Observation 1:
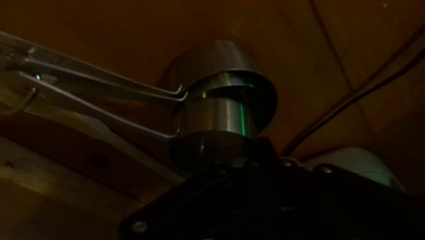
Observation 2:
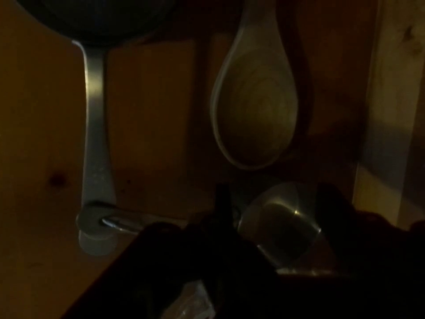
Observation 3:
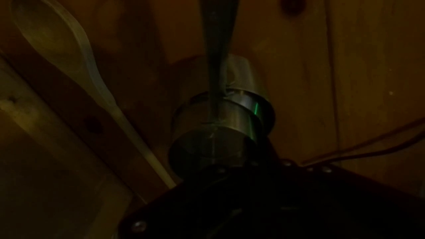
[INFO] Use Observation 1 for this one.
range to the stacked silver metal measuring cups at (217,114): 0.16 m
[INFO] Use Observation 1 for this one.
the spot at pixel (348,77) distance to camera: 0.22 m
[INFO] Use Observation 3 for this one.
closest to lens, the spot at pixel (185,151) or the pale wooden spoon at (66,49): the spot at pixel (185,151)
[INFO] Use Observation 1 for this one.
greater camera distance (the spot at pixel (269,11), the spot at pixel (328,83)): the spot at pixel (328,83)
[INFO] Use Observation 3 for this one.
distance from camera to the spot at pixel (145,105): 0.26 m
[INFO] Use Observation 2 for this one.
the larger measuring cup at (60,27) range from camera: 0.13 m
